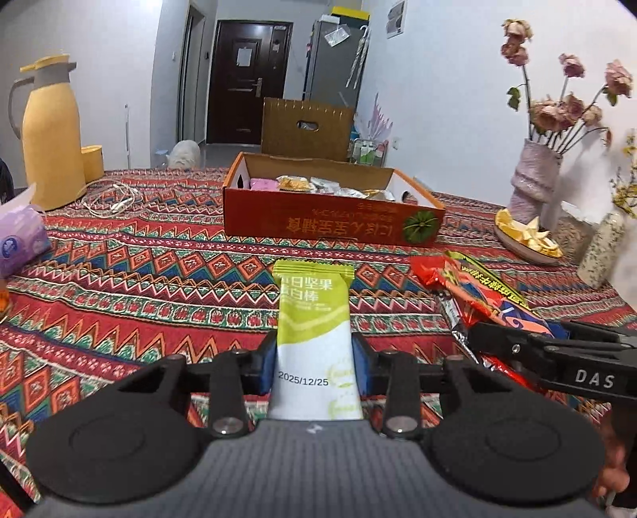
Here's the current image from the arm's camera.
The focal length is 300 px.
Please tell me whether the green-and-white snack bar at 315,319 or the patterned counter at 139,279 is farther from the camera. The patterned counter
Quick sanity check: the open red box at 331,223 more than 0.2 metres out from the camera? Yes
